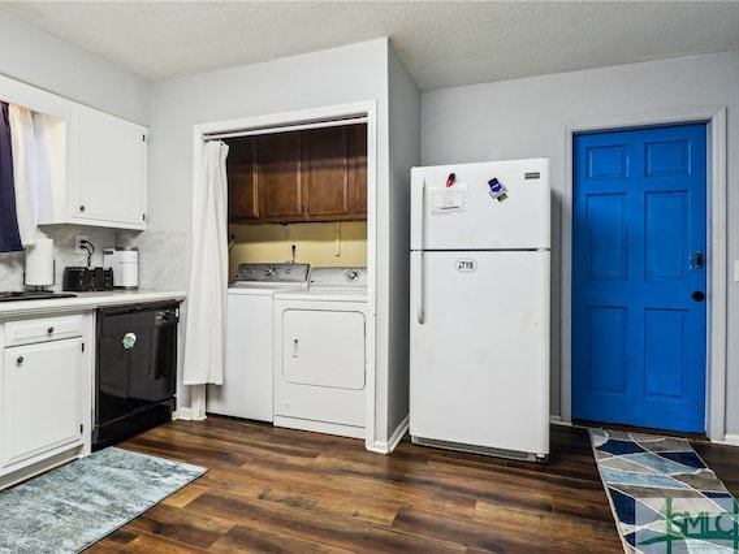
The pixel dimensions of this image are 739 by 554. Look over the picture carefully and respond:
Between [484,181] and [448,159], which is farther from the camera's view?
[448,159]

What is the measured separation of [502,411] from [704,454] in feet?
4.16

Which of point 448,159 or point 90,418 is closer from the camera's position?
point 90,418

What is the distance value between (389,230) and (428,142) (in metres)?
1.17

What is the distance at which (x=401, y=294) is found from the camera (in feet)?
9.97

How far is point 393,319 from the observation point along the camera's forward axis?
2.87 m

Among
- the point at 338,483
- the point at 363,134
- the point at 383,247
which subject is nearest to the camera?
the point at 338,483

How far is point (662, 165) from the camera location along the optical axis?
3131 mm

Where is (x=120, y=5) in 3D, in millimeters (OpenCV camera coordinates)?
(-1330, -1446, 2357)

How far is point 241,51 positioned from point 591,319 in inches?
119

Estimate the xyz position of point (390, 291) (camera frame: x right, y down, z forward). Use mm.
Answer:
(130, 93, 2806)

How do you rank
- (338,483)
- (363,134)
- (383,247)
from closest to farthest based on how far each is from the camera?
(338,483) → (383,247) → (363,134)

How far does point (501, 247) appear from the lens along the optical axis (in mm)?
2605

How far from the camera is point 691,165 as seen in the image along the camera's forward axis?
10.1 ft

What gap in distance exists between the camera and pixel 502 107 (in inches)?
133

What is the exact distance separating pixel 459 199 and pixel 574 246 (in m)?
1.15

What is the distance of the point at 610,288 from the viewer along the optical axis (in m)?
3.24

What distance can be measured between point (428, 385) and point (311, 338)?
2.71ft

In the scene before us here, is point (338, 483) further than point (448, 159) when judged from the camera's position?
No

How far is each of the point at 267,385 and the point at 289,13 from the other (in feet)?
7.61

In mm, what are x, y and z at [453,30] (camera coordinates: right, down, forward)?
(485, -1433, 2644)

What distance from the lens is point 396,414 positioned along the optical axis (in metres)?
2.94

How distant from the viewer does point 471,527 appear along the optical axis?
6.35ft
